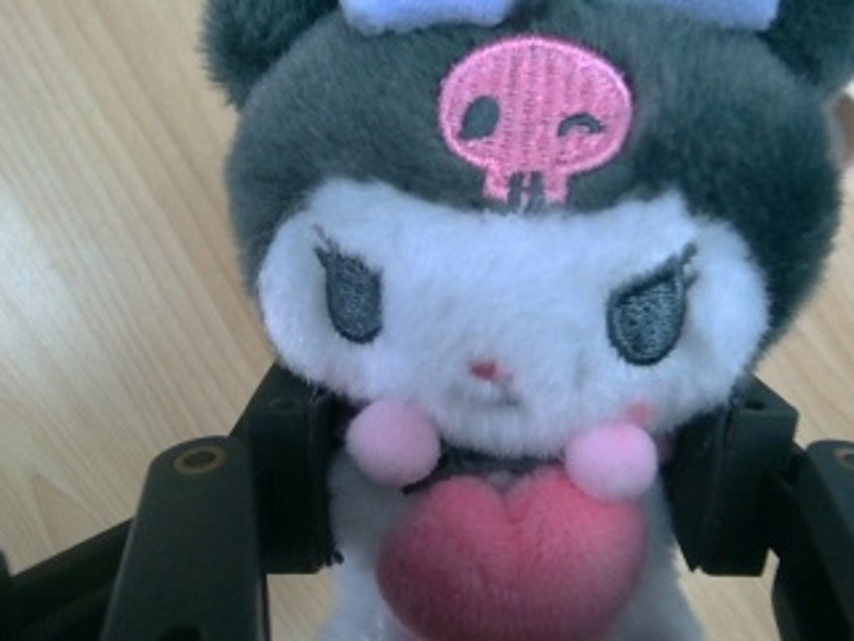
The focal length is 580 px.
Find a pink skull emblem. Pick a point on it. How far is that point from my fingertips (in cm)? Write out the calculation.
Where the fingertips would meet: at (485, 353), depth ≈ 11.2 cm
Pink skull emblem: at (537, 100), depth ≈ 6.2 cm
Forward = object depth − fingertip depth = 6.2 − 11.2 = -5.0 cm
Right of the fingertips ≈ 0.2 cm
Down from the fingertips ≈ -3.0 cm
Straight-line distance = √(forward² + right² + down²) = √((-5.0)² + 0.2² + (-3.0)²) = 5.8 cm
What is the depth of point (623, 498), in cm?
7.1
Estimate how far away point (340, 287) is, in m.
0.070
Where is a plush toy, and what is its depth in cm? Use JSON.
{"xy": [532, 174], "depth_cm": 6.3}
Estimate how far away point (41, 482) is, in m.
0.266
